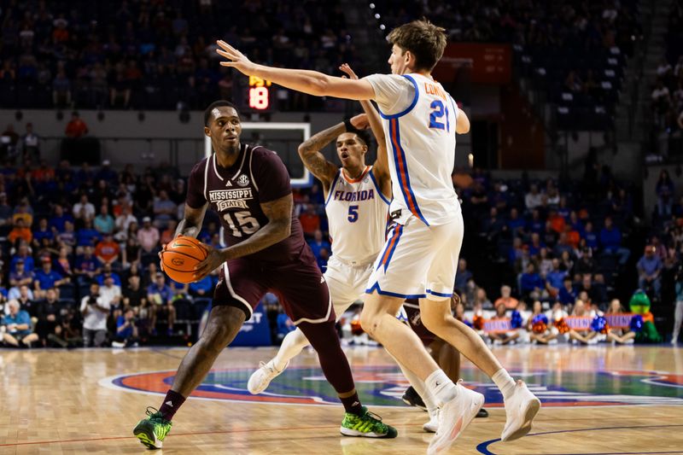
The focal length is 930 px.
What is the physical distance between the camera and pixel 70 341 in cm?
1672

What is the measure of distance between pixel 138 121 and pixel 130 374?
13.6 m

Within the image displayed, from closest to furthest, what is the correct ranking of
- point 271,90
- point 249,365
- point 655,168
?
point 249,365
point 271,90
point 655,168

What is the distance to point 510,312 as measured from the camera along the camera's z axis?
18656mm

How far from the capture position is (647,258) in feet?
67.9

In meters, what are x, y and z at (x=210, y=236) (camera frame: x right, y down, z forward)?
(-2.70, 0.19, 19.25)

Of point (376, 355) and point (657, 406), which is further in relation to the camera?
point (376, 355)

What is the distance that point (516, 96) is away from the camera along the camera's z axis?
29.0 meters

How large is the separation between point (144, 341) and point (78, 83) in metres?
8.44

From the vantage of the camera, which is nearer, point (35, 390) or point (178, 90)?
point (35, 390)

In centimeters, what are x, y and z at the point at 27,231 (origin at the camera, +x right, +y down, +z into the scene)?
(-624, 8, 1859)

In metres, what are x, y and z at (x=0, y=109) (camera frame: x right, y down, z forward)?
(-8.31, -2.87, 22.77)

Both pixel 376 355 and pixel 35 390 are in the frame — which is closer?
pixel 35 390

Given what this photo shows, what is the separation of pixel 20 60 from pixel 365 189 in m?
18.1

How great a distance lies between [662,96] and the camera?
25.6 m

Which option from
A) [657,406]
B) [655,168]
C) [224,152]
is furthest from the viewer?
[655,168]

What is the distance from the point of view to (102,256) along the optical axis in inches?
733

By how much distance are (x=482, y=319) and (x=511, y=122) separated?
12500 mm

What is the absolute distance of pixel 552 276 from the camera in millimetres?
20062

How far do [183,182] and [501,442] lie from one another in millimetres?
16954

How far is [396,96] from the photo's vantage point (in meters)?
5.25

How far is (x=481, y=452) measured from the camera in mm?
5273

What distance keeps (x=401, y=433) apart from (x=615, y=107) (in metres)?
22.7
